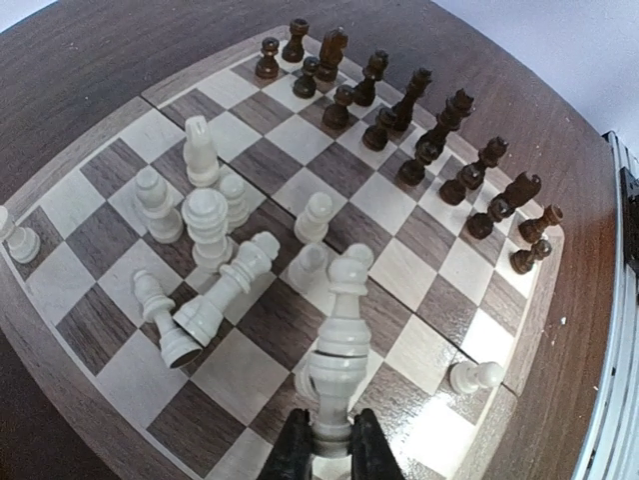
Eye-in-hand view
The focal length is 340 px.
| point <76, 25> observed depth | 22.7 cm. |
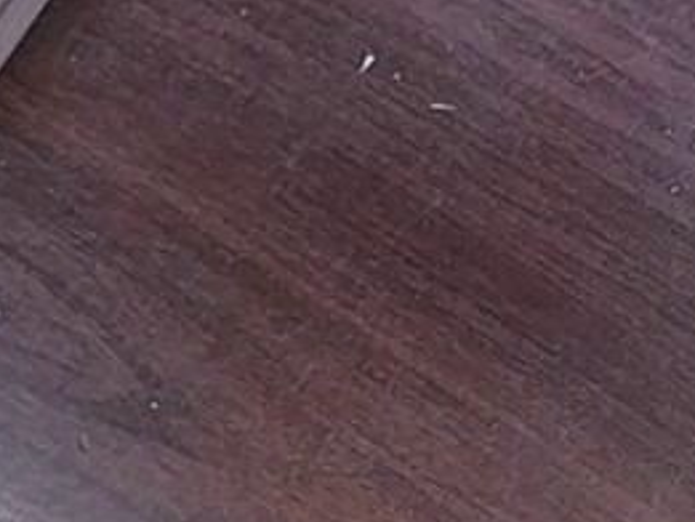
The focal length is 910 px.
| point <493, 43> observed depth | 24.5 cm. |
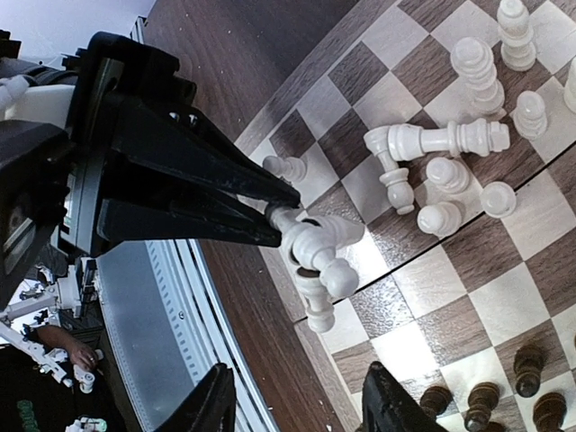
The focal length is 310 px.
| point <305, 13> observed depth | 21.6 cm. |
